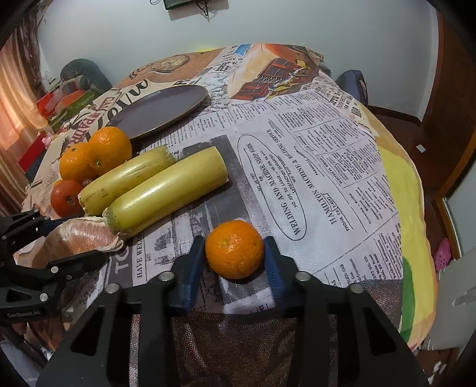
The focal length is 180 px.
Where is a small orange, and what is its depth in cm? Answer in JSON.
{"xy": [233, 246], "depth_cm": 10.1}
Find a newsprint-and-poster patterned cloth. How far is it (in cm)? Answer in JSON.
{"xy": [319, 176], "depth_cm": 14.8}
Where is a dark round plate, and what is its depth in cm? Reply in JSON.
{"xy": [154, 112], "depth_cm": 28.1}
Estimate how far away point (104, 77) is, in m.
1.010
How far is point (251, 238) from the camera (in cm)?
10.5
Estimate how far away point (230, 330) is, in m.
0.094
